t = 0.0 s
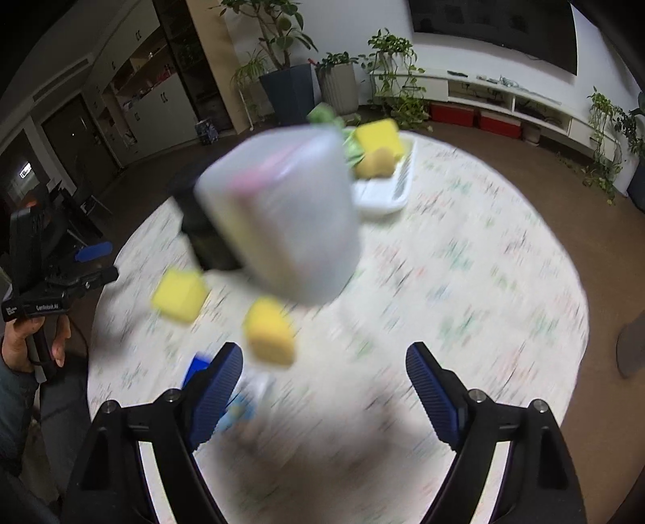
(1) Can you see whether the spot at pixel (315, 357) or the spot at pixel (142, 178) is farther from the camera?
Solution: The spot at pixel (142, 178)
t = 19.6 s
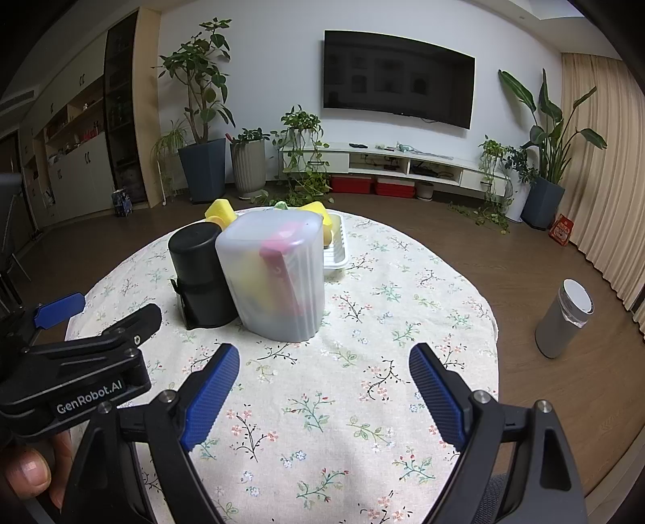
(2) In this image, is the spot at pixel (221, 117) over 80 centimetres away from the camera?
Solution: Yes
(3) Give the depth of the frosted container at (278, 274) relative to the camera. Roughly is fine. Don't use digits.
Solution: Twenty-three centimetres
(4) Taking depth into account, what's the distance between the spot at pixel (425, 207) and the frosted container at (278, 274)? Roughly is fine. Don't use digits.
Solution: One hundred ninety-five centimetres
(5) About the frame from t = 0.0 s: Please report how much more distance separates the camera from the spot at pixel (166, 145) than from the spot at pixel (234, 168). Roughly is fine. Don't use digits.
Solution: Two hundred thirty-seven centimetres
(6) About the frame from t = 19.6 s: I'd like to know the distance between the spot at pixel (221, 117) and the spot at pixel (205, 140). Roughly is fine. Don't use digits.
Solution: Twenty-seven centimetres
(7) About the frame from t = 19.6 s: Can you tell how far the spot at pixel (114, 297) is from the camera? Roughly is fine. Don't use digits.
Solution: Thirty-two centimetres
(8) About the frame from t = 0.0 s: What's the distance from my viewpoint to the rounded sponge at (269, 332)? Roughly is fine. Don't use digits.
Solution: Seventeen centimetres
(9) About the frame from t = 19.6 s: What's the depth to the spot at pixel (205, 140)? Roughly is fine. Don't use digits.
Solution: One hundred sixty-seven centimetres
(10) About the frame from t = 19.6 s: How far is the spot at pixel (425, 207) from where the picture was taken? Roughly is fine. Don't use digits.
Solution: One hundred eighty-seven centimetres
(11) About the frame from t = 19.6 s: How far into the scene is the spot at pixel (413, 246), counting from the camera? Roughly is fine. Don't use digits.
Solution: Forty-six centimetres
